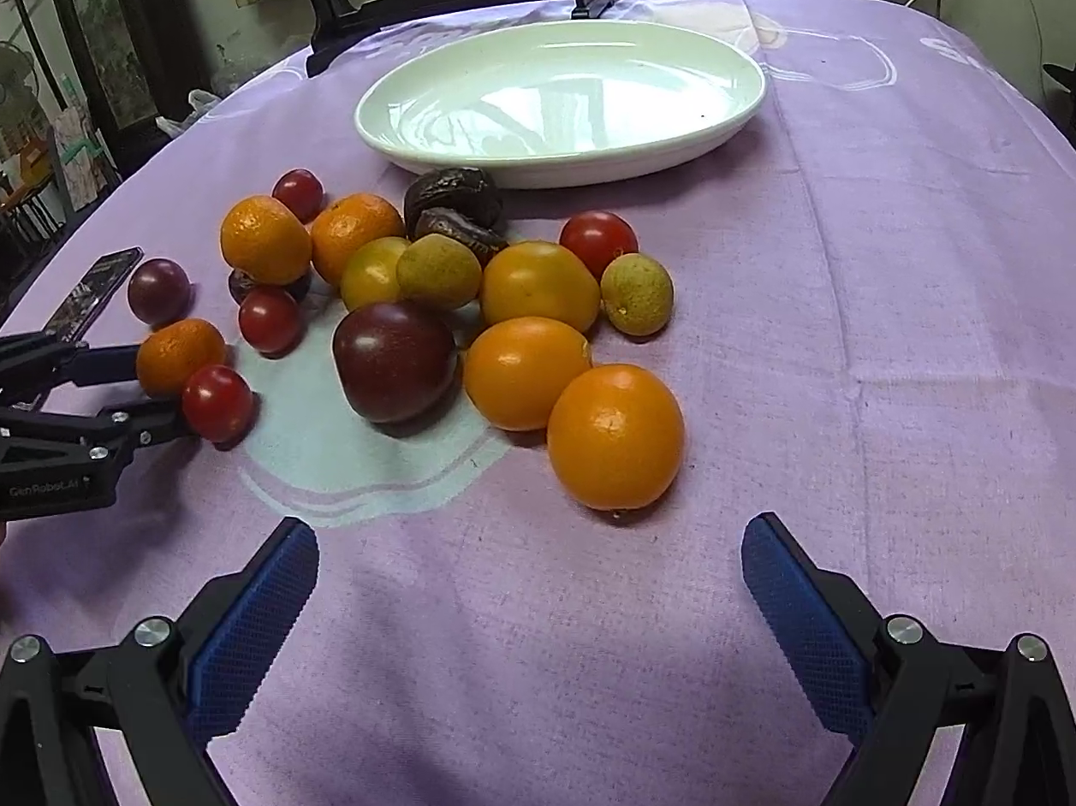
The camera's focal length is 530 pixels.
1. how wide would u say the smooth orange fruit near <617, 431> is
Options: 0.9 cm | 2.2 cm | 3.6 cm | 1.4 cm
3.6 cm
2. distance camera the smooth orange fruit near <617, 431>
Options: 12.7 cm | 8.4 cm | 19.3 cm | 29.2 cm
12.7 cm
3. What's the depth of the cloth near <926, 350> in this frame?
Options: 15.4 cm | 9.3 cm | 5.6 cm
15.4 cm
